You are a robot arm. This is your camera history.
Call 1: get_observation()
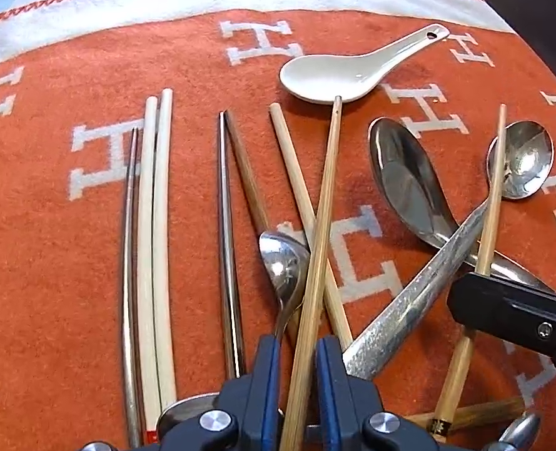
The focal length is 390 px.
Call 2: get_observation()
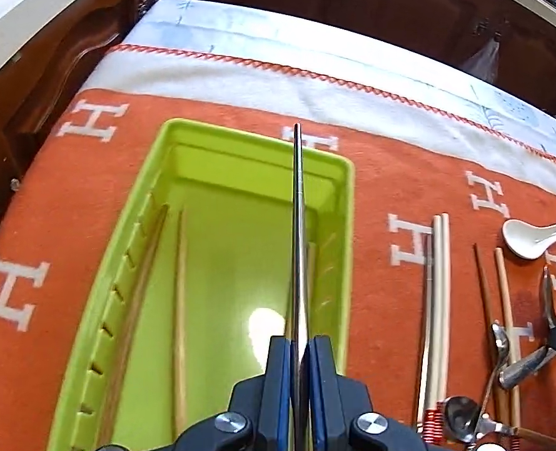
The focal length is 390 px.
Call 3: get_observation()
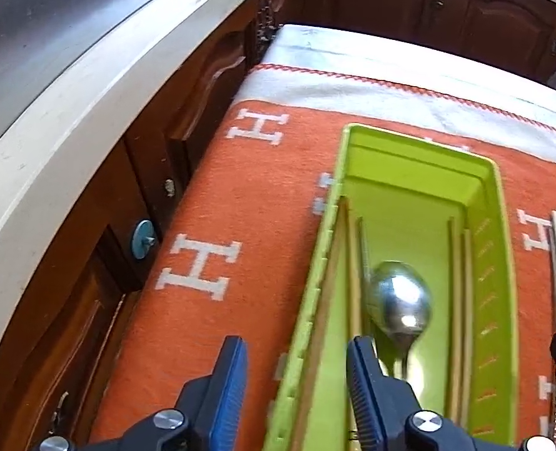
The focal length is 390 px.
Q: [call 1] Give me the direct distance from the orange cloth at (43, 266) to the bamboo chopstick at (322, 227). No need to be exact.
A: 11 cm
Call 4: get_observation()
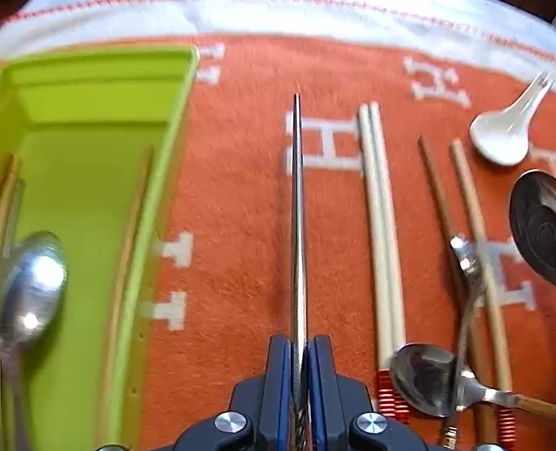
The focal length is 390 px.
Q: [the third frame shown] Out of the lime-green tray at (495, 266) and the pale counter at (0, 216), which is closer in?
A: The pale counter
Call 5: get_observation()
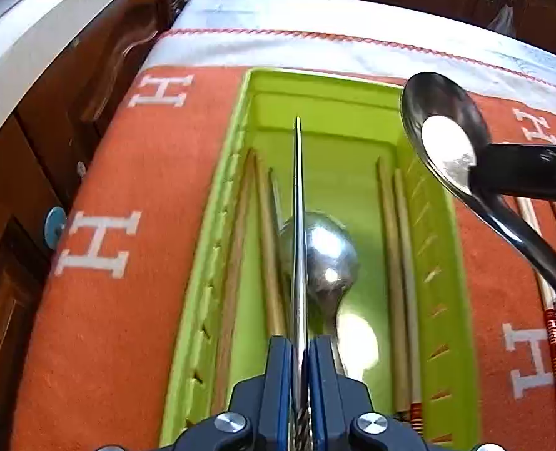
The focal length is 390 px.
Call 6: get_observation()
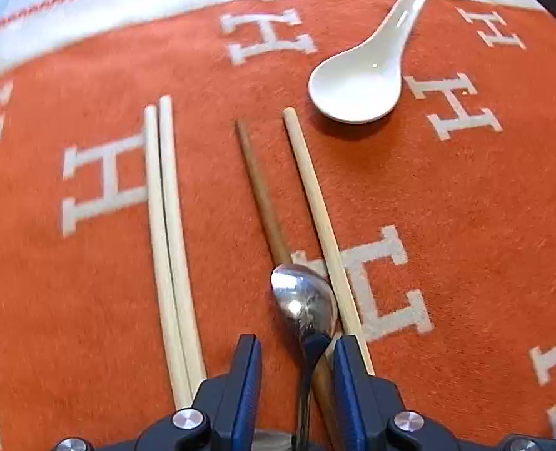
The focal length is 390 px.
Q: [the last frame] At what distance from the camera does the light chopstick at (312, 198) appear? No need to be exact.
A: 15 cm
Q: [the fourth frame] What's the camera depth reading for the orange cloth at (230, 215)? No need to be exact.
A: 18 cm
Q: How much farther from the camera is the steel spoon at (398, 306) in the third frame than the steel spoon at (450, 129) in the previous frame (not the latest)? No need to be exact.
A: 6 cm
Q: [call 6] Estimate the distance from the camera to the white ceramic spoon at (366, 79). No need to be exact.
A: 18 cm
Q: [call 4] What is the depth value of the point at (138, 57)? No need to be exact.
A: 17 cm
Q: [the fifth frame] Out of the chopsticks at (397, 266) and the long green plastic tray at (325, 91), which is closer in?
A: The chopsticks
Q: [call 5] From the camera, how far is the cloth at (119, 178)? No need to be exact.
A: 24 cm
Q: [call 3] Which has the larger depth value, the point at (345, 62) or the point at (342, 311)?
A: The point at (345, 62)
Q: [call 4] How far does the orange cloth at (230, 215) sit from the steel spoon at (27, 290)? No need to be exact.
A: 10 cm
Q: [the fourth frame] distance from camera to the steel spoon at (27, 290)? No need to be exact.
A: 13 cm
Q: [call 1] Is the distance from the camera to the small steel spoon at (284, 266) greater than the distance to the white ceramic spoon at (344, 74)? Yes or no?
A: No
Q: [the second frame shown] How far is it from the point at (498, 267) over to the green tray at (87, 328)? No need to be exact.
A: 29 cm
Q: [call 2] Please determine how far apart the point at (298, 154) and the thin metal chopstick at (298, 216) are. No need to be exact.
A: 4 cm
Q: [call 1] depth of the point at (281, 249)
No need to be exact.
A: 14 cm
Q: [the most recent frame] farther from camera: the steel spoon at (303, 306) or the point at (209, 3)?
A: The point at (209, 3)
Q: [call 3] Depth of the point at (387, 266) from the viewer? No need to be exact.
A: 24 cm
